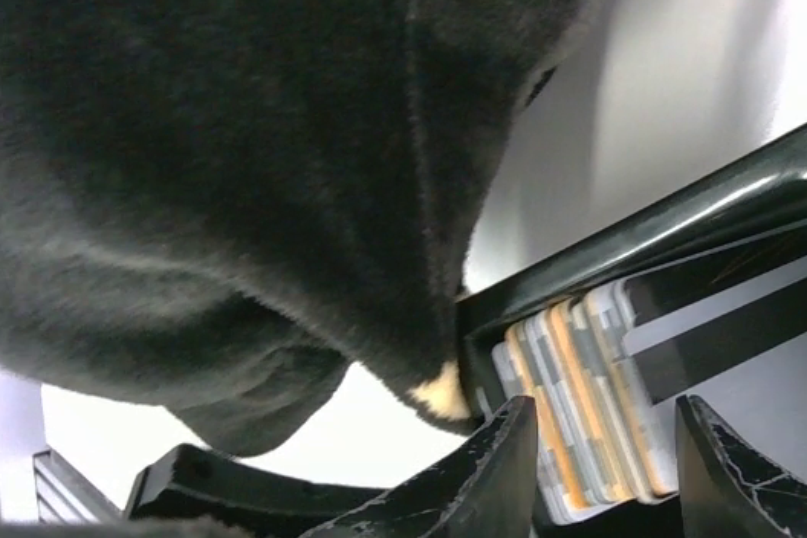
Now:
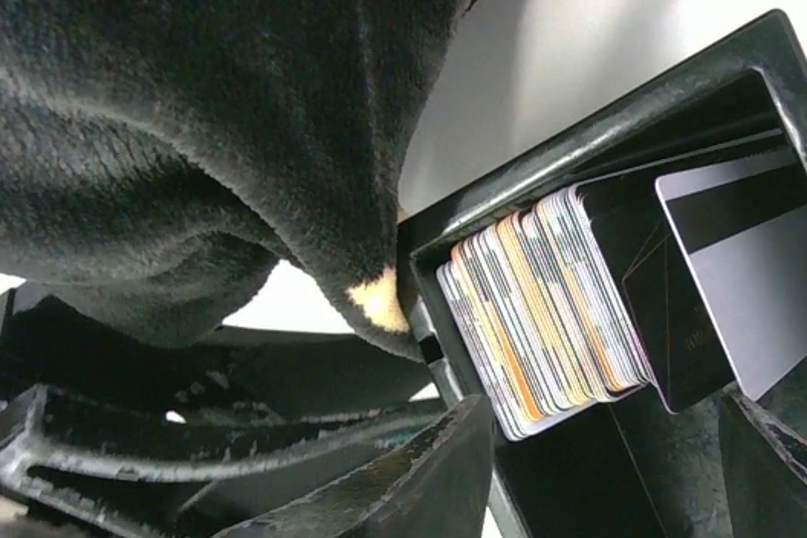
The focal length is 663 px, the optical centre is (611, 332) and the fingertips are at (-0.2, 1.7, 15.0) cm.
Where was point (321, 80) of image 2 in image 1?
[372, 198]
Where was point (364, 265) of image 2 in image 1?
[422, 367]
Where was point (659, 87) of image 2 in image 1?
[711, 187]
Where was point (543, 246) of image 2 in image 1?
[591, 339]
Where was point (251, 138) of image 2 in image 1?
[303, 271]
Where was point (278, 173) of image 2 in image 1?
[331, 299]
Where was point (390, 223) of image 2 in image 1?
[447, 320]
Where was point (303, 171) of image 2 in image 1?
[355, 292]
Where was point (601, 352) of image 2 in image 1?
[645, 453]
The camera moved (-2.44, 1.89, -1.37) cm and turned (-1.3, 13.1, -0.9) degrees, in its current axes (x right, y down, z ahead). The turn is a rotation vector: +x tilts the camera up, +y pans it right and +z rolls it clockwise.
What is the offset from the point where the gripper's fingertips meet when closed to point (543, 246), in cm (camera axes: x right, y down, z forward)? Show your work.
Same point in image 1: (591, 339)
Lens distortion: small
Without the rotation = (591, 339) rotated by (1.3, -13.1, 0.9) degrees = (435, 322)
Shift in x = 435 - 543 = -108 px
Pixels from centre = 435 - 611 = -176 px
Depth = (focal length × move right - pixels from centre × move ahead) / shift = (663 × (-2.44) - (-176) × (-1.37)) / (-108) = (-1617.72 - 241.12) / (-108) = -1858.84 / (-108) = 17.2 cm
Right of the camera = (x - centre x) × depth / focal length = (543 - 611) × 17.2 / 663 = -1.8 cm
Down from the camera = (y - centre y) × depth / focal length = (246 - 332) × 17.2 / 663 = -2.2 cm
Offset = (right, down, depth) - fingertips = (-1.8, -2.2, 17.2) - (-0.2, 1.7, 15.0) = (-1.6, -3.9, 2.2) cm
Would the fingertips close on that exact spot? no
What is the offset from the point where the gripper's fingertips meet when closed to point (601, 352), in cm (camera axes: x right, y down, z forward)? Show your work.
Same point in image 1: (645, 453)
Lens distortion: small
Without the rotation = (645, 453) rotated by (1.3, -13.1, 0.9) degrees = (490, 438)
Shift in x = 490 - 601 = -111 px
Pixels from centre = 490 - 611 = -121 px
Depth = (focal length × move right - pixels from centre × move ahead) / shift = (663 × (-2.44) - (-121) × (-1.37)) / (-111) = (-1617.72 - 165.77) / (-111) = -1783.49 / (-111) = 16.1 cm
Right of the camera = (x - centre x) × depth / focal length = (601 - 611) × 16.1 / 663 = -0.2 cm
Down from the camera = (y - centre y) × depth / focal length = (352 - 332) × 16.1 / 663 = 0.5 cm
Offset = (right, down, depth) - fingertips = (-0.2, 0.5, 16.1) - (-0.2, 1.7, 15.0) = (0.0, -1.2, 1.1) cm
Would the fingertips close on that exact spot? no
